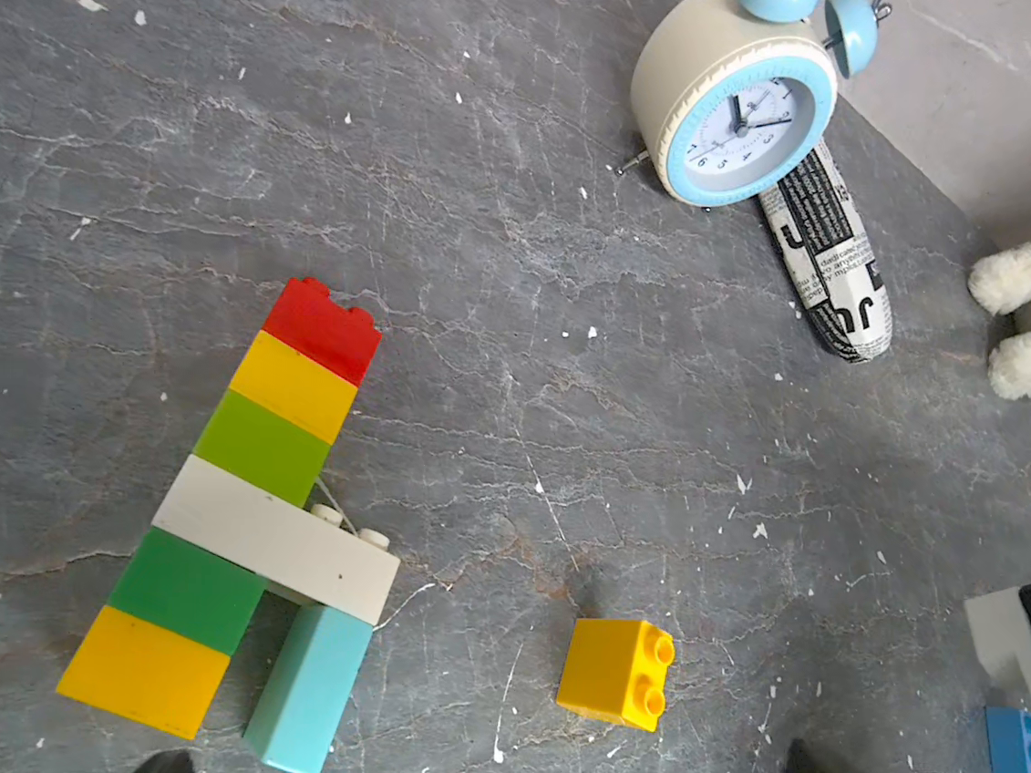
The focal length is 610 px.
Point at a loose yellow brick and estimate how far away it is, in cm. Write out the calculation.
Position in the image: (612, 674)
Opposite edges: (567, 658), (665, 680)
Size in the image = √((665 - 567)² + (680 - 658)²) = 100 px
Physical size ≈ 3.8 cm
Distance = focal length × physical size / size in the image = 610 × 3.8 / 100 = 23.2 cm
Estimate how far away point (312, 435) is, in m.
0.176
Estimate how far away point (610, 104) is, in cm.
32.9
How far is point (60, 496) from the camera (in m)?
0.169
